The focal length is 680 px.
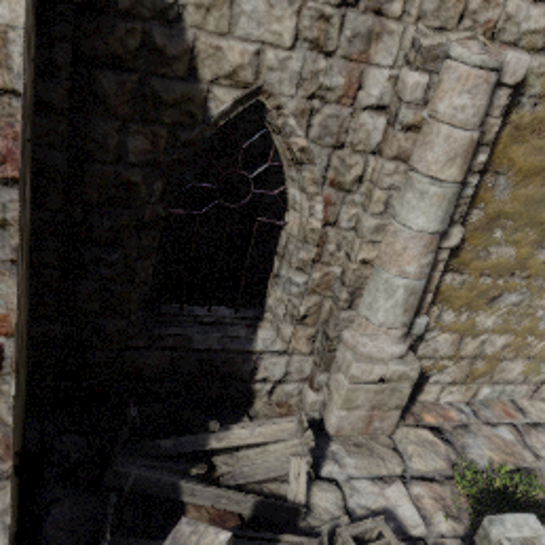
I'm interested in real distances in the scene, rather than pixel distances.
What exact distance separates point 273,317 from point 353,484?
237cm

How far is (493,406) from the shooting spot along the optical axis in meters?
10.5

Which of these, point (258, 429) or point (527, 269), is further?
point (527, 269)

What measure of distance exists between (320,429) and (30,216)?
4706mm

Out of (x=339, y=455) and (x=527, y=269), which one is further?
(x=527, y=269)

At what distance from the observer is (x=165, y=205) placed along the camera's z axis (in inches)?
305

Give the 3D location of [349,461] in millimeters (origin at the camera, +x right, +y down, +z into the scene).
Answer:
(1013, 2482, 8608)

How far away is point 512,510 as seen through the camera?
320 inches

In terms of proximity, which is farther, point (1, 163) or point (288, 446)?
point (288, 446)

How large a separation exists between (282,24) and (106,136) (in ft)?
6.74

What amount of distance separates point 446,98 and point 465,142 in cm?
53

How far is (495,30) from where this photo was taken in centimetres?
743

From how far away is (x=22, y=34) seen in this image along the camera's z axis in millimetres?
4054

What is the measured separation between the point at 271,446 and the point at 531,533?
11.6 feet

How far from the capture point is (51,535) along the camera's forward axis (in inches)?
266

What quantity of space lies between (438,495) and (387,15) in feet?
18.7

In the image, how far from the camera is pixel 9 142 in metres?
4.14

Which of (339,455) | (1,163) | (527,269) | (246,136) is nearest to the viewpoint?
(1,163)

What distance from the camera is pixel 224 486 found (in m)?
7.70

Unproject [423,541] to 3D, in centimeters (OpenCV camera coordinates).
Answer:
(178, 318, 767)

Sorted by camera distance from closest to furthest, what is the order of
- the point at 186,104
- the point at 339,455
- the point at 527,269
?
1. the point at 186,104
2. the point at 339,455
3. the point at 527,269

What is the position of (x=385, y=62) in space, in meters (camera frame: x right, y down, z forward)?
(1.20, -2.19, 7.29)

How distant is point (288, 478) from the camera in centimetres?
778
